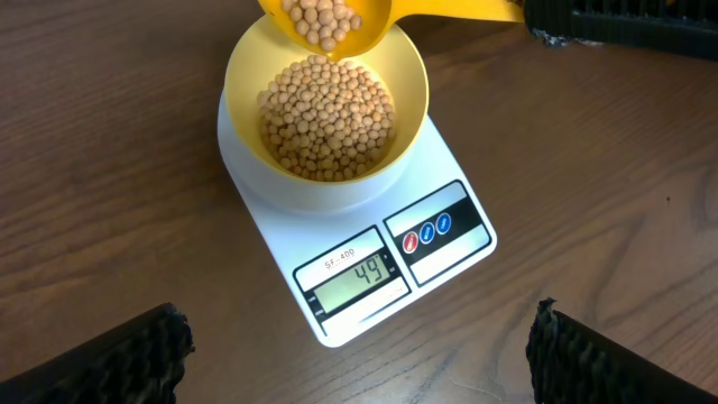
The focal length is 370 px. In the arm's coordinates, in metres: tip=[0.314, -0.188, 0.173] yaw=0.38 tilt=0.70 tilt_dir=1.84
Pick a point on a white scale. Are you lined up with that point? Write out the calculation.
White scale: at (370, 258)
Spot straight below the gripper: (336, 306)
Gap right in the image ≈ 0.023 m
Gap up in the image ≈ 0.033 m
Image right, in the arm's axes = (cos(yaw), sin(yaw)) = (cos(0.38), sin(0.38)) = (0.929, 0.371)
Image up, in the arm's axes = (-sin(yaw), cos(yaw)) = (-0.371, 0.929)
Move = gap right × image right + gap up × image up = 0.023 × (0.929, 0.371) + 0.033 × (-0.371, 0.929) = (0.009, 0.039) m
New position = tip + move = (0.314, -0.188) + (0.009, 0.039) = (0.323, -0.149) m
Length of the move = √(0.009² + 0.039²) = 0.040 m
Lined up (within 0.02 m)? 0.040 ≥ 0.02, so no
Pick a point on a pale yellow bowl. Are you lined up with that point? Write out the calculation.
Pale yellow bowl: at (325, 112)
Spot straight below the gripper: (336, 306)
Gap right in the image ≈ -0.012 m
Gap up in the image ≈ 0.122 m
Image right, in the arm's axes = (cos(yaw), sin(yaw)) = (cos(0.38), sin(0.38)) = (0.929, 0.371)
Image up, in the arm's axes = (-sin(yaw), cos(yaw)) = (-0.371, 0.929)
Move = gap right × image right + gap up × image up = -0.012 × (0.929, 0.371) + 0.122 × (-0.371, 0.929) = (-0.056, 0.109) m
New position = tip + move = (0.314, -0.188) + (-0.056, 0.109) = (0.258, -0.079) m
Length of the move = √((-0.056)² + 0.109²) = 0.123 m
Lined up (within 0.02 m)? 0.123 ≥ 0.02, so no
